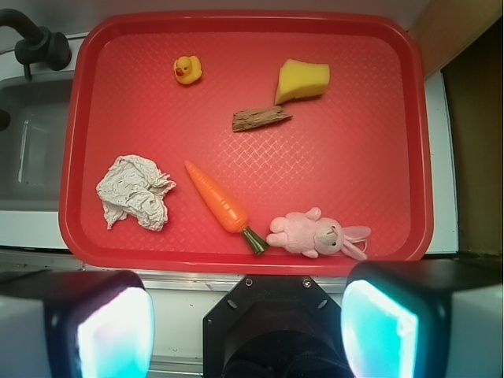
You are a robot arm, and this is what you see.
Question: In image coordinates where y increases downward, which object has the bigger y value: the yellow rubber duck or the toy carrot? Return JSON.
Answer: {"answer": "the toy carrot"}

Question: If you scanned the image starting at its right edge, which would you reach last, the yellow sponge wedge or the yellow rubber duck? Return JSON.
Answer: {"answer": "the yellow rubber duck"}

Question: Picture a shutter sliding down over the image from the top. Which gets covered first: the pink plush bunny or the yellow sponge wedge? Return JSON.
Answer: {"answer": "the yellow sponge wedge"}

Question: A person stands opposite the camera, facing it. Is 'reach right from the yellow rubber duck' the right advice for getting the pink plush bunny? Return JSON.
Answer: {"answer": "no"}

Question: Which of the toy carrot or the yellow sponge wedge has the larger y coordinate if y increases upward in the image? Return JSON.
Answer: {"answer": "the yellow sponge wedge"}

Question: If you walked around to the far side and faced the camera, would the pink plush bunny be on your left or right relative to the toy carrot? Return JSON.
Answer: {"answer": "left"}

